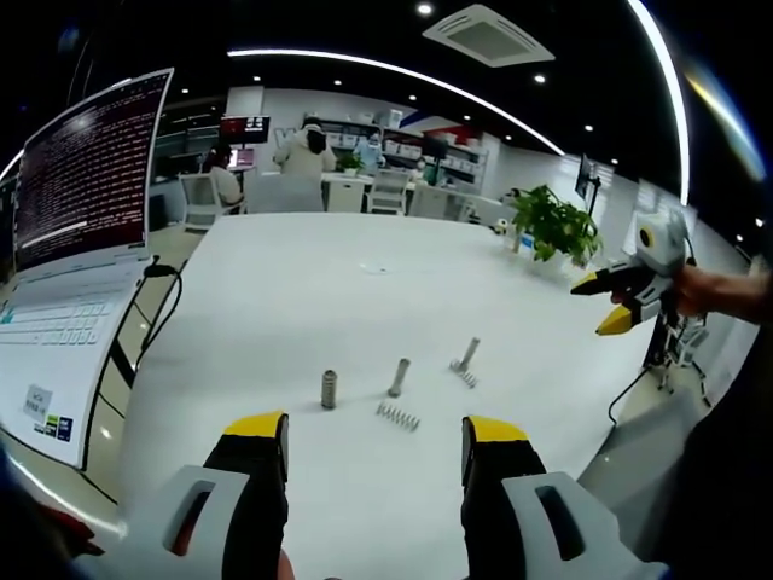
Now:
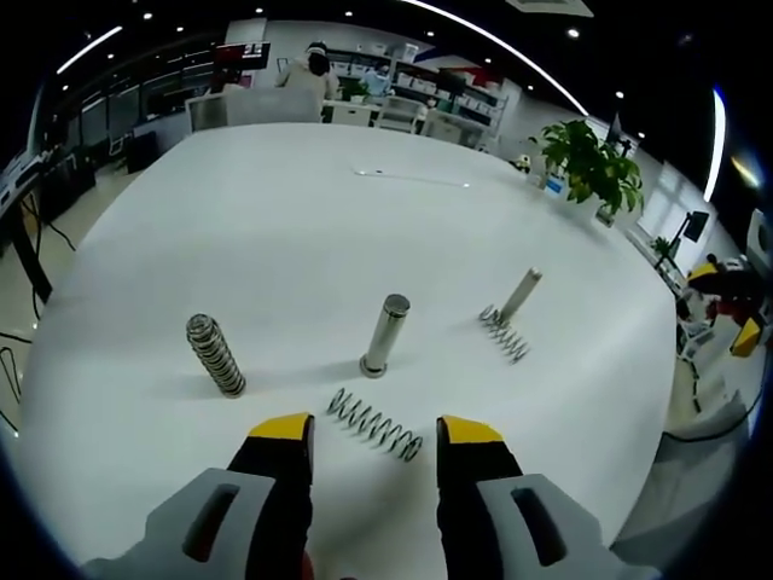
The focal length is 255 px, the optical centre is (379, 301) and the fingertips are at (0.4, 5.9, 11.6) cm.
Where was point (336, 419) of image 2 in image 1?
[381, 417]
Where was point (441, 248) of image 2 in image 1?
[428, 326]
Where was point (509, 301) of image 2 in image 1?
[465, 356]
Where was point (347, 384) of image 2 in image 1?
[383, 401]
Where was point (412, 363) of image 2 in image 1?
[413, 390]
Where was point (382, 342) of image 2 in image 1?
[400, 379]
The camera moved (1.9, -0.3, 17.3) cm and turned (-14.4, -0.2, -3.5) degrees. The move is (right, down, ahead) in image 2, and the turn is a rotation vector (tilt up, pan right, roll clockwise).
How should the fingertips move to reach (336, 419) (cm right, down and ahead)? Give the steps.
Same point in image 1: (381, 417)
Lens distortion: too large to triangulate
Depth by eye ≈ 12.6 cm
Right of the camera ≈ -2.3 cm
Down from the camera ≈ 6.4 cm
From the fingertips = (right, down, depth) - fingertips = (-2.3, 6.4, 12.6) - (0.4, 5.9, 11.6) = (-2.7, 0.5, 1.0) cm
Is that point where the fingertips would close? maybe
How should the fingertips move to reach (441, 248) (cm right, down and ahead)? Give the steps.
Same point in image 1: (428, 326)
Lens distortion: too large to triangulate
Depth by eye ≈ 26.8 cm
Right of the camera ≈ 6.7 cm
Down from the camera ≈ -5.8 cm
From the fingertips = (right, down, depth) - fingertips = (6.7, -5.8, 26.8) - (0.4, 5.9, 11.6) = (6.3, -11.7, 15.2) cm
Is that point where the fingertips would close? no
